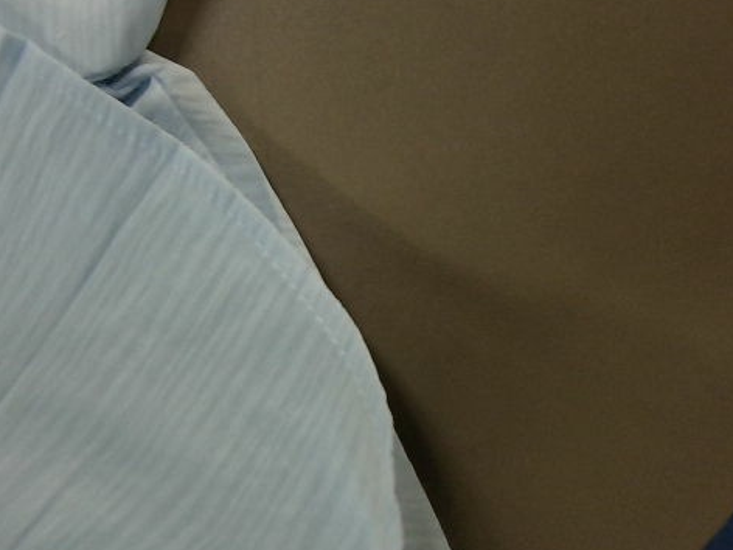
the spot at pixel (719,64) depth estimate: 7.4 inches
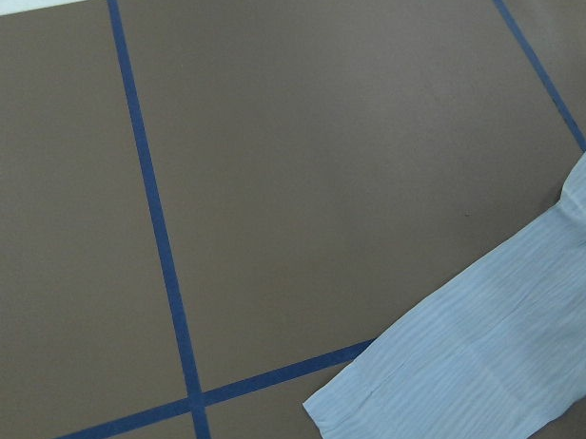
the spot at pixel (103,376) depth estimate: 12.7 inches
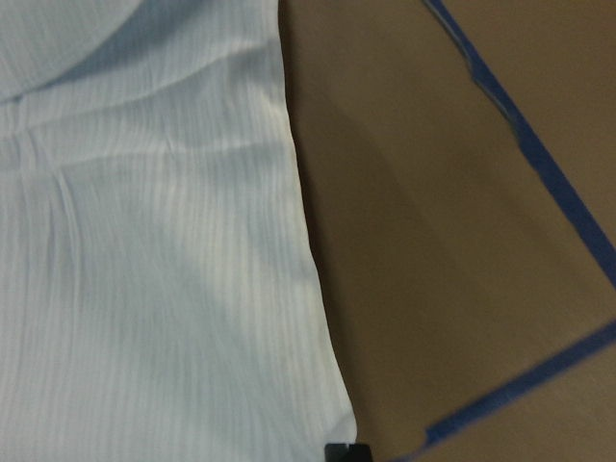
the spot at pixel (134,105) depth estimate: 9.2 inches
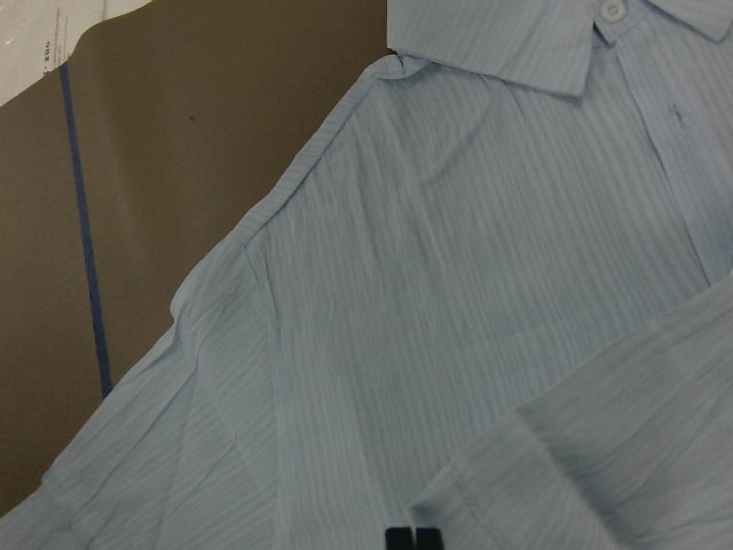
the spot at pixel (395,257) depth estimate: 12.1 inches
